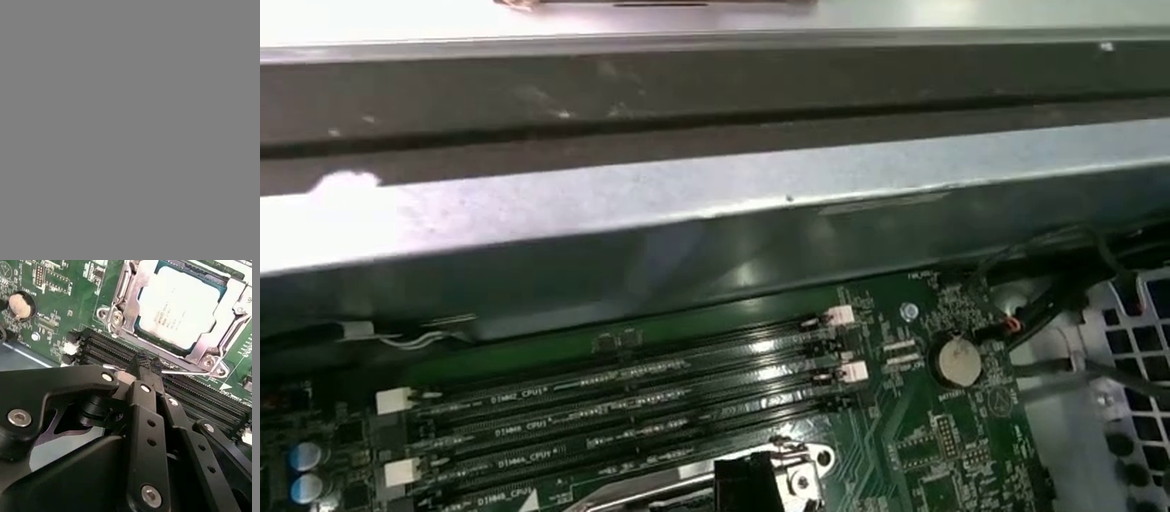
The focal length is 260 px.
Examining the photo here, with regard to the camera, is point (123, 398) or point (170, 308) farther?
point (170, 308)

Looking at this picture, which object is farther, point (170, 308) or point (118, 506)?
point (170, 308)

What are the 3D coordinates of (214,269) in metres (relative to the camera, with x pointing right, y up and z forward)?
(0.050, 0.066, 0.145)

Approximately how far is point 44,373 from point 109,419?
0.115ft

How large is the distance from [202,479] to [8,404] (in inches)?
2.41

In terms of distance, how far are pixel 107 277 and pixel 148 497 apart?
0.149 metres

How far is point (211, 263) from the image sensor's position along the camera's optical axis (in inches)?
5.68

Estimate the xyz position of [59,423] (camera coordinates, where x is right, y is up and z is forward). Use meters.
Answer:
(-0.027, -0.015, 0.104)

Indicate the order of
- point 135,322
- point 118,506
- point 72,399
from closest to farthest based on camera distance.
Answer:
point 118,506 → point 72,399 → point 135,322

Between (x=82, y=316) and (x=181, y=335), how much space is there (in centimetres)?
7.7

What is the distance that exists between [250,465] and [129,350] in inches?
4.68

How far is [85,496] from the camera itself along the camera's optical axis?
0.205 ft

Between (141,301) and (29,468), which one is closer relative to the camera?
(29,468)

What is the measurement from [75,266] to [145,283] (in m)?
0.052

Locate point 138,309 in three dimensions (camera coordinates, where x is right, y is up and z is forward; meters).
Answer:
(0.008, 0.050, 0.169)

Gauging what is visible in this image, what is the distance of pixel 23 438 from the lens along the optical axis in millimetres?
66

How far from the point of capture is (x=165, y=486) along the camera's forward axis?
0.221 ft

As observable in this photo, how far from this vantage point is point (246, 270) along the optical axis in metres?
0.141

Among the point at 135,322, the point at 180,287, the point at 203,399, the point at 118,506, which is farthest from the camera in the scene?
the point at 203,399

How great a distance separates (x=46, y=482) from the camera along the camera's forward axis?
6.1cm

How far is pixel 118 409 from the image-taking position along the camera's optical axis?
0.371 ft

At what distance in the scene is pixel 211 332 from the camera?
6.36 inches

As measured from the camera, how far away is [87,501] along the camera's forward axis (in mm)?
61
